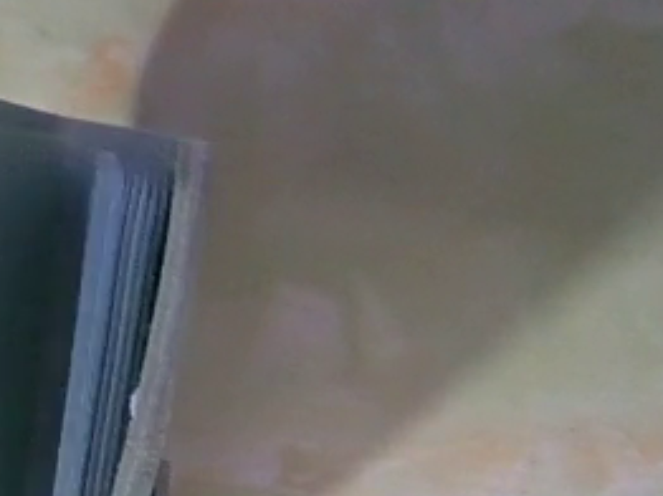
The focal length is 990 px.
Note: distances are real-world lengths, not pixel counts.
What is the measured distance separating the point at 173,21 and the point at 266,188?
0.033 meters

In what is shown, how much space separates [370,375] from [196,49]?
64 mm

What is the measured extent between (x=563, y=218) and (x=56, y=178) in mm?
86

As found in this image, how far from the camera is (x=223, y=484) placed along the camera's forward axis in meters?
0.177

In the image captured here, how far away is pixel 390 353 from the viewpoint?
0.175 m

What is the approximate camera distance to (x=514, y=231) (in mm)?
173

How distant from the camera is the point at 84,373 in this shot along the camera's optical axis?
0.540ft

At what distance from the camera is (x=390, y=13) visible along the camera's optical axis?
0.559 ft

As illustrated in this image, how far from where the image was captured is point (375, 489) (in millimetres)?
177

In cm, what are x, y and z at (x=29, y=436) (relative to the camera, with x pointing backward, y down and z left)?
(-17.0, 3.4, 5.4)

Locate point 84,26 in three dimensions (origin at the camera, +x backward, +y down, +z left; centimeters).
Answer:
(-17.1, -3.9, 4.3)

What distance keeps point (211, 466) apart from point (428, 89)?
0.250 ft

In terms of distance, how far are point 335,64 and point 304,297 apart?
40 mm

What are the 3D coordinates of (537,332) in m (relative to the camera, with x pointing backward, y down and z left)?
(-0.174, 0.015, -0.034)

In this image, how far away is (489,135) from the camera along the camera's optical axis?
0.563 ft

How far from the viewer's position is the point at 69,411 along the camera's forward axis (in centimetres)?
16.6

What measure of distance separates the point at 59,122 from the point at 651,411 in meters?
0.112

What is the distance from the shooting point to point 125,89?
0.564 feet
